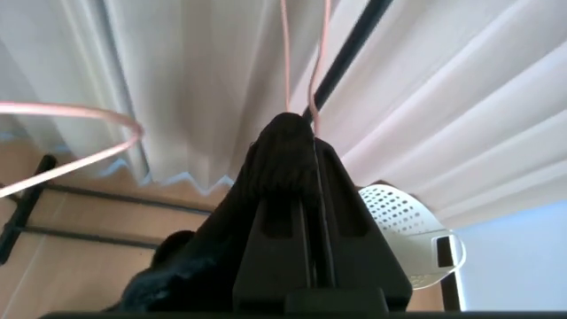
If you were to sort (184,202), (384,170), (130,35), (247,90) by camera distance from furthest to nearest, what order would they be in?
1. (184,202)
2. (384,170)
3. (247,90)
4. (130,35)

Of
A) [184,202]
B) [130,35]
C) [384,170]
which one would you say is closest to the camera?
[130,35]

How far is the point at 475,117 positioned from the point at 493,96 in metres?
0.07

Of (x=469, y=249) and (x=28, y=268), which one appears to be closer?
(x=28, y=268)

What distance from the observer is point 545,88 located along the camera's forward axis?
57.1 centimetres

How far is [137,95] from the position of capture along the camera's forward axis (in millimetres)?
712

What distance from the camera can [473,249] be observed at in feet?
4.10

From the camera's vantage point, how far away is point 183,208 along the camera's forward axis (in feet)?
3.95

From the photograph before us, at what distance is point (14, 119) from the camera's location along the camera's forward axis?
1.02m

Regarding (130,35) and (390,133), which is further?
(390,133)

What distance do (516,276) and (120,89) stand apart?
1458mm

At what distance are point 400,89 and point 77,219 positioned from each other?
1.20m

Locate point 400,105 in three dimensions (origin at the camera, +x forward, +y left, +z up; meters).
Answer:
(0.671, -0.276, 0.124)

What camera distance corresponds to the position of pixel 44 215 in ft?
3.46

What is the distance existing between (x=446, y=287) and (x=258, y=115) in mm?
1237

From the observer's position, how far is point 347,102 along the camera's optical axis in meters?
0.71

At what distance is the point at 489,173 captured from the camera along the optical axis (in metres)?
0.89

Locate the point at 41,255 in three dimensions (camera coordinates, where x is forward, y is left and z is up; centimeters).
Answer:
(100.0, 85.9, -34.6)

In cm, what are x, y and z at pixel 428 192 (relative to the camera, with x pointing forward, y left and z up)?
(109.1, -55.9, -13.1)

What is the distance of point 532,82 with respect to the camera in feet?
1.85

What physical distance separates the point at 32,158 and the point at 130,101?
0.76m

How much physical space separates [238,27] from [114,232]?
95.2 cm

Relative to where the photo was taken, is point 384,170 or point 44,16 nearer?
point 44,16
